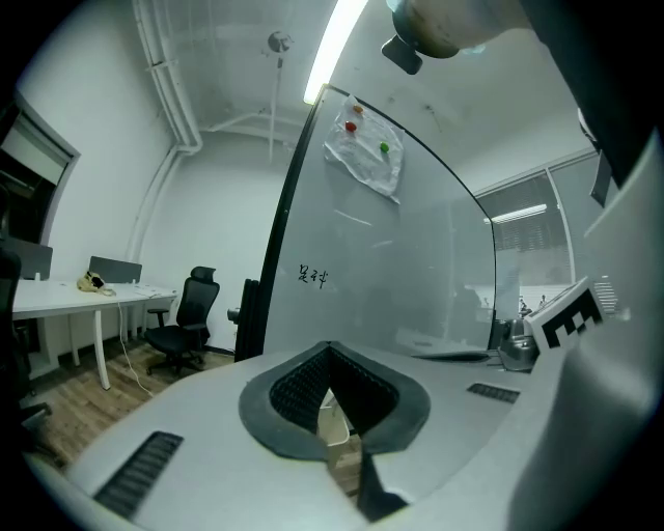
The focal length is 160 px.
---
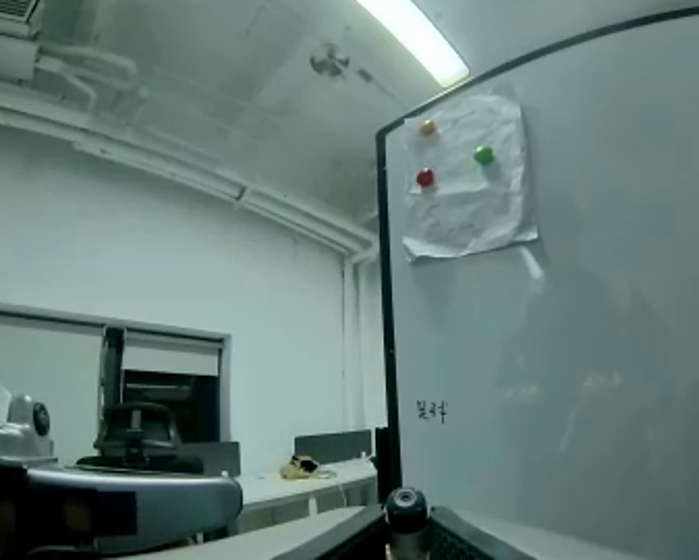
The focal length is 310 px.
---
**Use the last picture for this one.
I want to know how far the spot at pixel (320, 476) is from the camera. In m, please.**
Depth: 1.778 m.

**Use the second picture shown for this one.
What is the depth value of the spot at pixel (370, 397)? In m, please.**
It's 2.690 m away.

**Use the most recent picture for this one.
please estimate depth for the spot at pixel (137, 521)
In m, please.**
Close to 0.098 m.

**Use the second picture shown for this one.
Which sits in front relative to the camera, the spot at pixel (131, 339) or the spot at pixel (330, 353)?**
Looks like the spot at pixel (131, 339).

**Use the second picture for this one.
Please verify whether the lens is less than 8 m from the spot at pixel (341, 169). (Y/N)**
Y

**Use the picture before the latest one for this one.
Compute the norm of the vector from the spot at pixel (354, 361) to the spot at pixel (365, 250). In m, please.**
About 0.234 m apart.

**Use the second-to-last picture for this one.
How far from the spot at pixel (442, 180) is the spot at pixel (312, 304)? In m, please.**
Straight line: 0.616 m.

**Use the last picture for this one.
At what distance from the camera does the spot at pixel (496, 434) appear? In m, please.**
Depth: 0.312 m.

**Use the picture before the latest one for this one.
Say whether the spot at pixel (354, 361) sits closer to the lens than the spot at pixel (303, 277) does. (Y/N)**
Y

